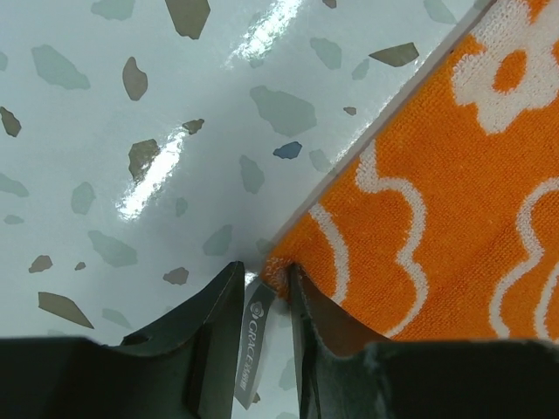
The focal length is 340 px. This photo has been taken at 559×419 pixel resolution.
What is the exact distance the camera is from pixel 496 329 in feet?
0.541

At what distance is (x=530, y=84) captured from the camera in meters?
0.128

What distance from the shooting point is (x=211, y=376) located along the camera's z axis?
0.261 feet

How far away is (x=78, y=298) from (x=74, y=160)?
0.063 meters

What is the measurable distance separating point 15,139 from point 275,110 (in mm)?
97

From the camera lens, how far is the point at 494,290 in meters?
0.155

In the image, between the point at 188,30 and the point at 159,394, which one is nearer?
the point at 159,394

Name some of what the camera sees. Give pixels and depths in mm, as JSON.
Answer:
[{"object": "small white label", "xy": [253, 340], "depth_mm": 164}]

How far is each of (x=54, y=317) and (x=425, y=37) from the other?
19.4cm

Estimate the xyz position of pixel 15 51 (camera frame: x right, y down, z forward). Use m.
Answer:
(-0.092, -0.055, 0.115)

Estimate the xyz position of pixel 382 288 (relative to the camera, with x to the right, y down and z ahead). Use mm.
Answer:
(44, 34, 153)

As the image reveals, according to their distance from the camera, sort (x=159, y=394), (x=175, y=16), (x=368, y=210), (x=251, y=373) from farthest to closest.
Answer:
(x=251, y=373), (x=368, y=210), (x=175, y=16), (x=159, y=394)

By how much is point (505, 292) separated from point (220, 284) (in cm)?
13.2

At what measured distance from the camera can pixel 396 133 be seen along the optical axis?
0.425ft

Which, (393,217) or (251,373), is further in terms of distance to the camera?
(251,373)

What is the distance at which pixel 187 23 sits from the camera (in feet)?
0.383

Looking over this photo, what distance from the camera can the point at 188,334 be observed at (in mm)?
73

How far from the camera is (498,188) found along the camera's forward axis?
0.461 feet
